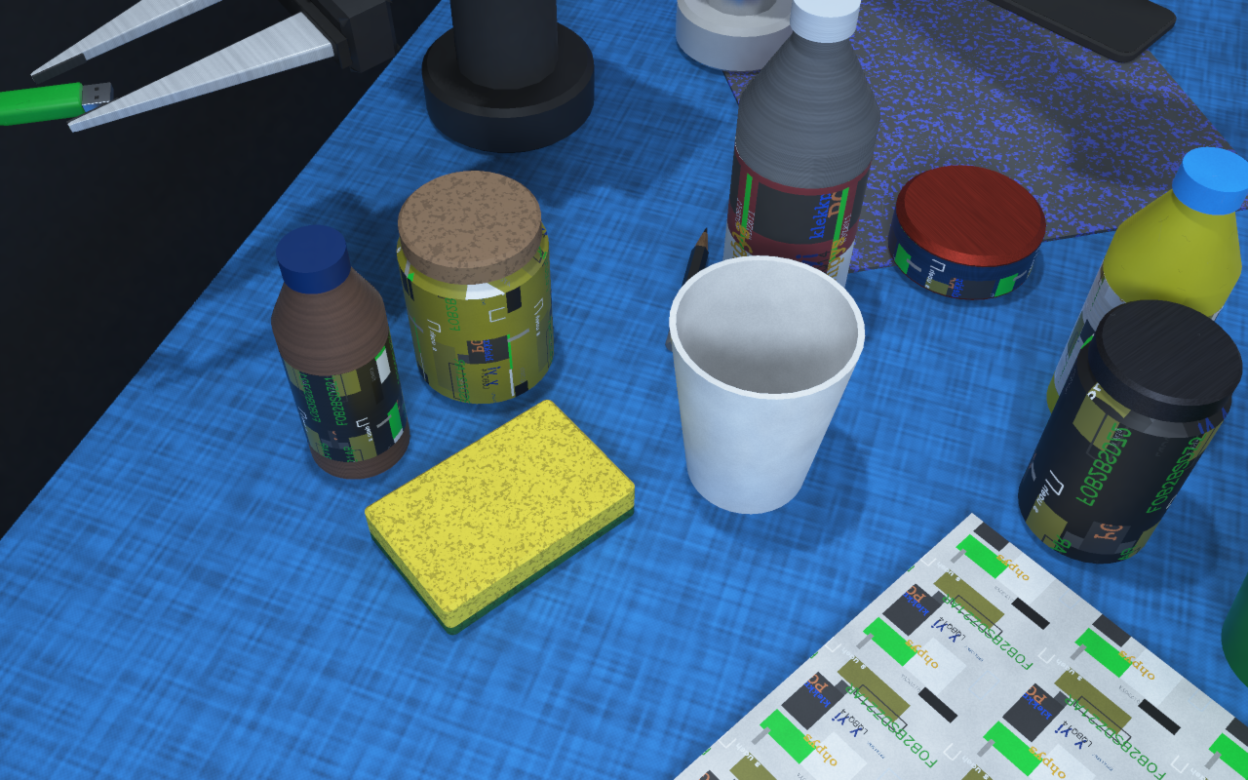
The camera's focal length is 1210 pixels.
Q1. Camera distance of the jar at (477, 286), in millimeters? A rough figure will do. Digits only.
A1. 577

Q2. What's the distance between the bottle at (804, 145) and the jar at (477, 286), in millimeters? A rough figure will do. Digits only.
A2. 167

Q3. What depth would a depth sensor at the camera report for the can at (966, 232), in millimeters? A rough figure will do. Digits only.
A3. 680

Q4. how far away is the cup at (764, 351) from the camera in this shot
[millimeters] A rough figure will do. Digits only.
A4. 604

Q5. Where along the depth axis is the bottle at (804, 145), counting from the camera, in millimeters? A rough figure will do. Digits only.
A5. 562

